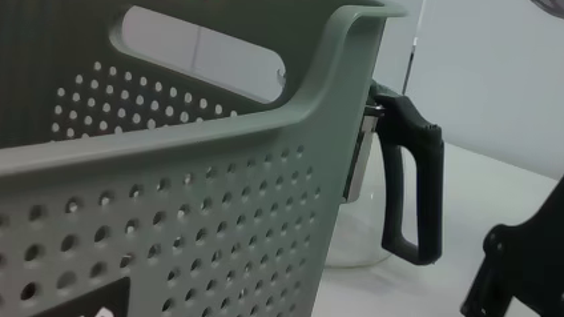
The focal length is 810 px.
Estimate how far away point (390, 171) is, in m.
0.535
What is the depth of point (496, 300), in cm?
41.0
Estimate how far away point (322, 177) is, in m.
0.316
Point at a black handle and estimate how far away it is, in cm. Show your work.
Position in the image: (402, 128)
Endpoints: (406, 98), (417, 264)
Size in the image = √((417 − 406)² + (264 − 98)²) = 166 px
True size ≈ 10.9 cm
Distance from the camera = focal length × true size / size in the image = 810 × 10.9 / 166 = 53.2 cm
